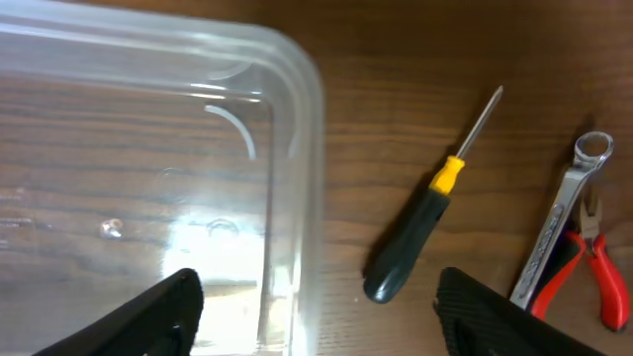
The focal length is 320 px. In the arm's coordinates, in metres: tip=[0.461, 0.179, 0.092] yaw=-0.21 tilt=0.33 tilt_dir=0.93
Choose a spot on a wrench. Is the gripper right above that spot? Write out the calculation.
Wrench: at (587, 163)
Spot straight below the gripper: (291, 213)
Error right in the image: about 0.187 m
Error up in the image: about 0.031 m
Image right, in the arm's axes = (cos(yaw), sin(yaw)) = (cos(-0.21), sin(-0.21)) = (0.978, -0.208)
Image up, in the arm's axes = (-sin(yaw), cos(yaw)) = (0.208, 0.978)
Move = error right * image right + error up * image up = 0.187 * (0.978, -0.208) + 0.031 * (0.208, 0.978) = (0.189, -0.009) m
Goal = tip + move = (0.461, 0.179) + (0.189, -0.009) = (0.650, 0.170) m
Distance to move = sqrt(0.189^2 + (-0.009)^2) = 0.189 m
Lined up (within 0.02 m)? 0.189 >= 0.02, so no
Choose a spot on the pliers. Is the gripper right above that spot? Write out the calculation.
Pliers: at (584, 241)
Spot straight below the gripper: (291, 213)
Error right in the image: about 0.194 m
Error up in the image: about -0.022 m
Image right, in the arm's axes = (cos(yaw), sin(yaw)) = (cos(-0.21), sin(-0.21)) = (0.978, -0.208)
Image up, in the arm's axes = (-sin(yaw), cos(yaw)) = (0.208, 0.978)
Move = error right * image right + error up * image up = 0.194 * (0.978, -0.208) + (-0.022) * (0.208, 0.978) = (0.185, -0.062) m
Goal = tip + move = (0.461, 0.179) + (0.185, -0.062) = (0.646, 0.117) m
Distance to move = sqrt(0.185^2 + (-0.062)^2) = 0.195 m
Lined up (within 0.02 m)? 0.195 >= 0.02, so no
